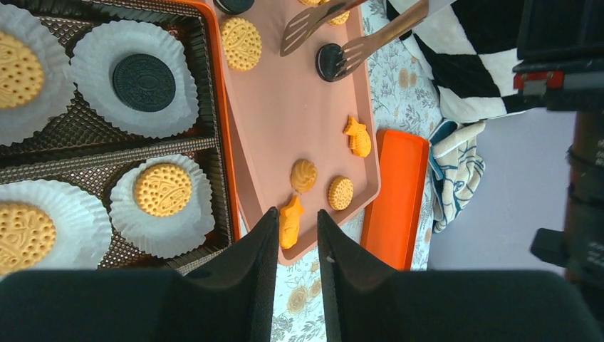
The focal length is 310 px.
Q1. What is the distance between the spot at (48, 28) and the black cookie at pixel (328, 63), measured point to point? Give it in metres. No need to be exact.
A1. 0.28 metres

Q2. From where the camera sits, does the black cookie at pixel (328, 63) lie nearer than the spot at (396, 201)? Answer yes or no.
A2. Yes

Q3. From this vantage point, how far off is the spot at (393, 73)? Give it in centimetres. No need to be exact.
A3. 55 centimetres

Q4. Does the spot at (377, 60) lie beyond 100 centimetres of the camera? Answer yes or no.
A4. No

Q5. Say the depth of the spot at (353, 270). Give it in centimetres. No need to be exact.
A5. 8 centimetres

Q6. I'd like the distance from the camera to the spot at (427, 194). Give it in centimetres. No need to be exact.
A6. 73 centimetres

